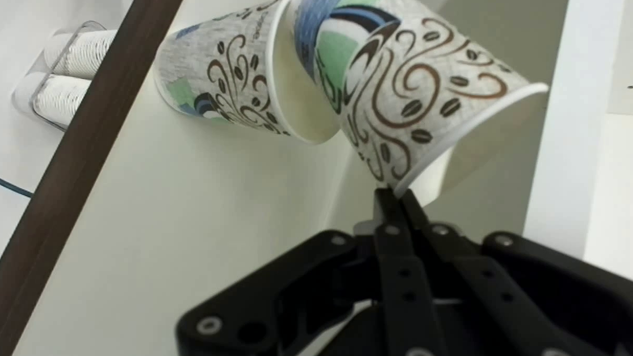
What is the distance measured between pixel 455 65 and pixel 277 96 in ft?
0.298

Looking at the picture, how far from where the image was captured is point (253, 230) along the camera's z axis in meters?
0.384

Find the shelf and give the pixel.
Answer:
(576, 143)

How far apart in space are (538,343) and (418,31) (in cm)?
11.8

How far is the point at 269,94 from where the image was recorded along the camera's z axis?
0.197 metres

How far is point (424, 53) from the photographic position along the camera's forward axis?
144mm

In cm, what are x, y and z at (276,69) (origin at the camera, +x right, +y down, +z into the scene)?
(-2.0, -5.5, 19.2)

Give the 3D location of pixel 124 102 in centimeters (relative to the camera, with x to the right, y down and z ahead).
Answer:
(-12.5, -4.9, 25.2)

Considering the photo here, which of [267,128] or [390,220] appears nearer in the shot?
[390,220]

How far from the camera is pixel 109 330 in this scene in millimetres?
264

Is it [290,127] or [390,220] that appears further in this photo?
[290,127]

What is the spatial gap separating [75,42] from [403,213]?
0.840 metres

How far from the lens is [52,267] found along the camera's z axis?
226mm

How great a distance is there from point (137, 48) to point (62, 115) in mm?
555

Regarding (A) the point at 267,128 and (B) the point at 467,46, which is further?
(A) the point at 267,128

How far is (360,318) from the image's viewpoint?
0.091m

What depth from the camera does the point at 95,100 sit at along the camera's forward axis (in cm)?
26.5

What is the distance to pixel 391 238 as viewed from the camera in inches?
4.82
